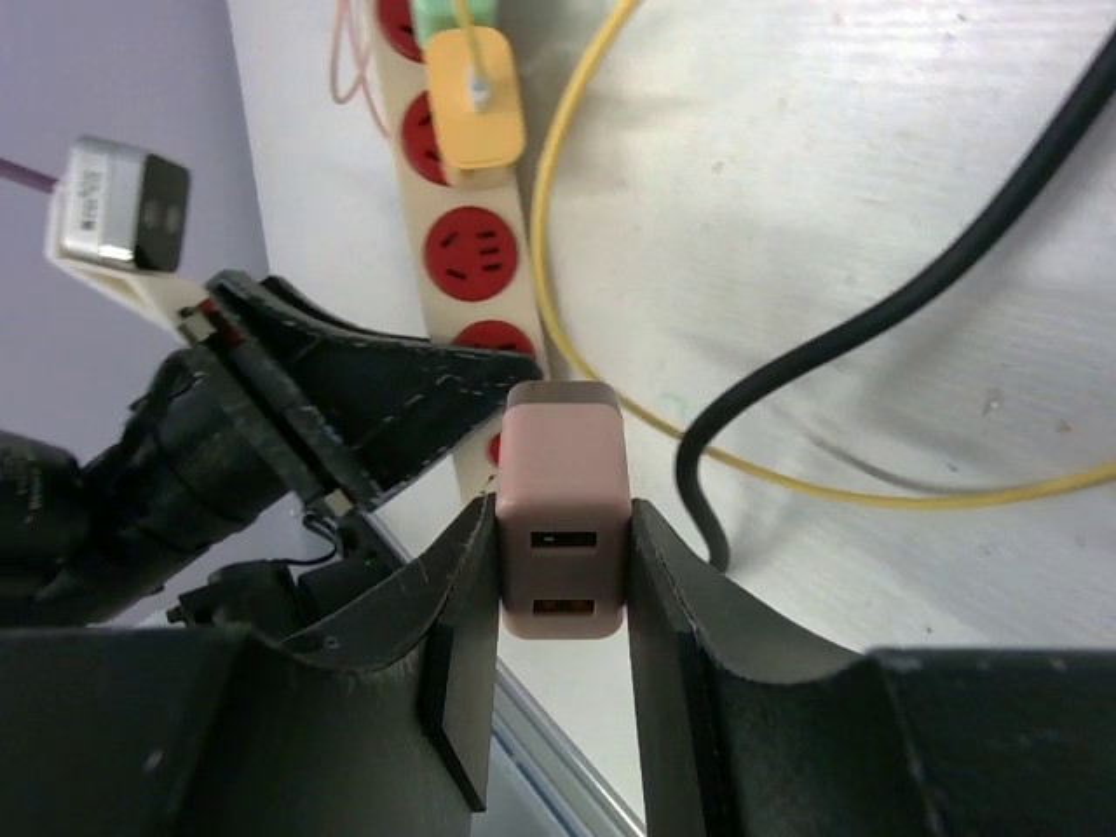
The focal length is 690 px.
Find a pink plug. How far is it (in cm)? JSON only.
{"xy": [558, 525], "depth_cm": 12.8}
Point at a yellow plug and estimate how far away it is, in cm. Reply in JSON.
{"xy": [473, 89], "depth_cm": 21.5}
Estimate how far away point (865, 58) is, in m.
0.16
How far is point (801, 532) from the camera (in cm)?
21.3
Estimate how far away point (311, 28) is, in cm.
42.4
